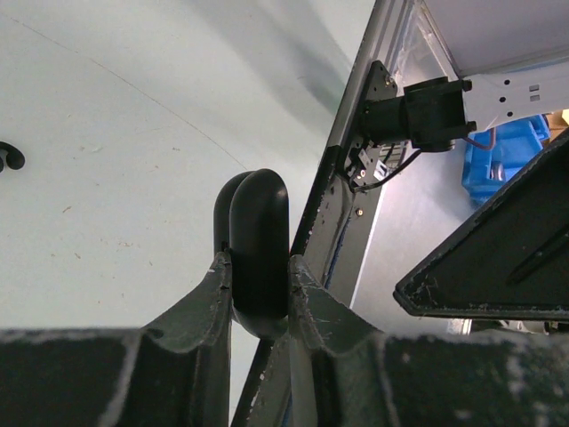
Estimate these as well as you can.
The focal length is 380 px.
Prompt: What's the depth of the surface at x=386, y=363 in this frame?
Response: 3.9 cm

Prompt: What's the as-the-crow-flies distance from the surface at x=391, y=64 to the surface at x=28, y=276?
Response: 57.6 cm

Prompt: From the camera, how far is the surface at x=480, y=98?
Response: 43.6 cm

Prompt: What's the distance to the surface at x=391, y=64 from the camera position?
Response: 61.9 cm

